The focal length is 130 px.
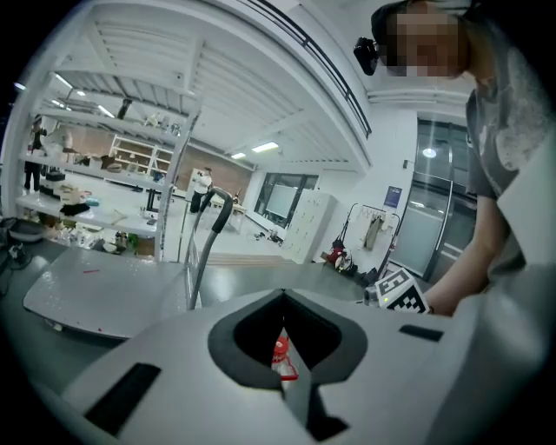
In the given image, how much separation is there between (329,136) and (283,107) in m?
1.101

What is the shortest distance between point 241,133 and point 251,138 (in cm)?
44.0

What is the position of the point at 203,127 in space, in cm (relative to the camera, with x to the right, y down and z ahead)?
(-249.0, -313.8, 333.9)

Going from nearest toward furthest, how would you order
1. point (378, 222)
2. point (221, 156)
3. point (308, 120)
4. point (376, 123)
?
1. point (308, 120)
2. point (378, 222)
3. point (376, 123)
4. point (221, 156)

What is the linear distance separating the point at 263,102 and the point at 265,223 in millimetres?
4055

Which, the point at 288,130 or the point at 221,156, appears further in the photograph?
the point at 221,156

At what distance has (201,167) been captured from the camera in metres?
4.798

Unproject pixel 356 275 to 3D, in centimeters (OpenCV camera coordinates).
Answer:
(156.2, 107.3, 237.5)

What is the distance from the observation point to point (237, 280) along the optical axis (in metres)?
1.301

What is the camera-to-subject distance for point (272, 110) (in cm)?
208.8

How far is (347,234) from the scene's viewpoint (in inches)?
107.54

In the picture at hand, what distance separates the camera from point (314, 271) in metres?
2.183

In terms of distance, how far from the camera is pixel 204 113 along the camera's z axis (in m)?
2.531

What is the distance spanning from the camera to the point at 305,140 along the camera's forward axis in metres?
2.850

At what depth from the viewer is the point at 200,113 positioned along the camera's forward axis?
1153 mm

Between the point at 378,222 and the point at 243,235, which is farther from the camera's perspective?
the point at 243,235

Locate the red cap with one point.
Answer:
(280, 351)

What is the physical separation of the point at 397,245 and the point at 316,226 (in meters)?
1.855
